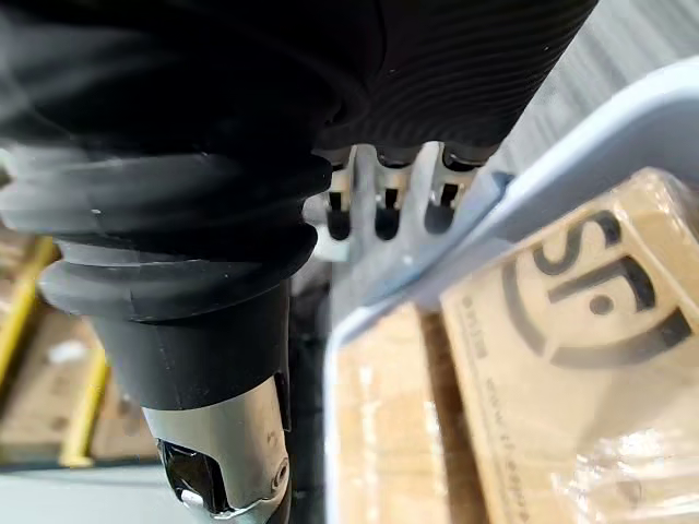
Q1. Guess how far the spot at (114, 369) is from the lens. [millimetres]
A1. 65 millimeters.

Q2. How much farther into the scene does the spot at (637, 475) lie than the spot at (245, 383)? [millimetres]
A2. 55 millimeters.

Q3. I need the depth offset of the spot at (594, 371) relative to the spot at (505, 55), please. [millimetres]
A3. 70 millimeters.

Q4. Along the viewing direction, how far away is the spot at (246, 314)? [millimetres]
A4. 64 millimeters.

Q5. Based on this photo, what's the distance between the spot at (245, 383) and the spot at (505, 55)? [millimetres]
A5. 88 millimeters.

